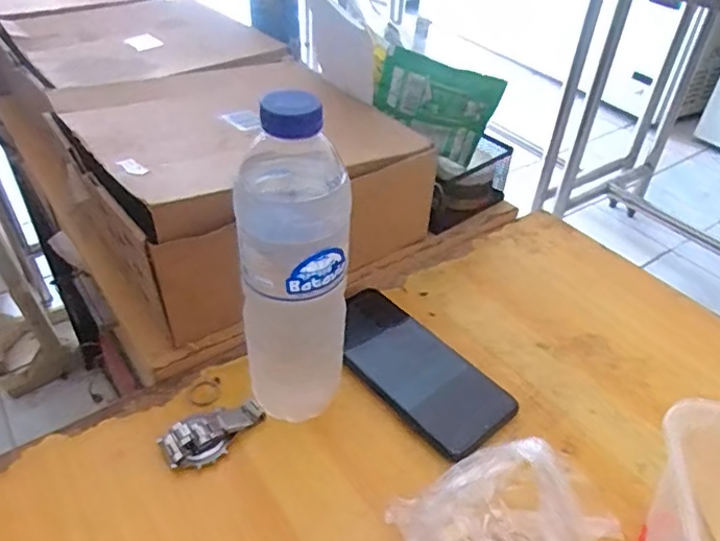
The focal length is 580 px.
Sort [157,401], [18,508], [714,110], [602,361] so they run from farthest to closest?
[714,110]
[602,361]
[157,401]
[18,508]

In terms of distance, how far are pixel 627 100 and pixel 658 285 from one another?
7.212ft

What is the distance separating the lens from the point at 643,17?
2.295 meters

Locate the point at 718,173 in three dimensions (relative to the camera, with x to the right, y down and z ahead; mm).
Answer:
(1329, -358, 2156)

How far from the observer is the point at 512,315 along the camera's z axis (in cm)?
50.2

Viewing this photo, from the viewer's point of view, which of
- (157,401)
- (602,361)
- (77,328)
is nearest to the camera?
(157,401)

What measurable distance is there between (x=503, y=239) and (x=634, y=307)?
0.139 m

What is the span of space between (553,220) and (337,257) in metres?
0.365

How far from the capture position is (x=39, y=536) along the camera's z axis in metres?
0.348

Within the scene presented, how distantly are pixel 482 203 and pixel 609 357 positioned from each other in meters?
0.204

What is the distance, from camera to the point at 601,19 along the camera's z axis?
4.452 feet

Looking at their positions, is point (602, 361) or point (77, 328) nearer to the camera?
point (602, 361)

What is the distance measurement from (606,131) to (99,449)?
8.338 ft

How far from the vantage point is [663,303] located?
0.530 meters

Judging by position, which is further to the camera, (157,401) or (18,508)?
(157,401)

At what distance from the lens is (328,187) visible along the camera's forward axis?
0.299 m

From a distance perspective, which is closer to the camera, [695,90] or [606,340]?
[606,340]

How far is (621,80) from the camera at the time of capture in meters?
2.413

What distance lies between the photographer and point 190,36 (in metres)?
0.717

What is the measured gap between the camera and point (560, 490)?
11.87 inches

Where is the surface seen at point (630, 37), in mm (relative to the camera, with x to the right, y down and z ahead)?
(1085, -935, 2331)

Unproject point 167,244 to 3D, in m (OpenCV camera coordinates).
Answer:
(-0.127, -0.017, 0.385)

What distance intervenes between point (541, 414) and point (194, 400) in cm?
25.3
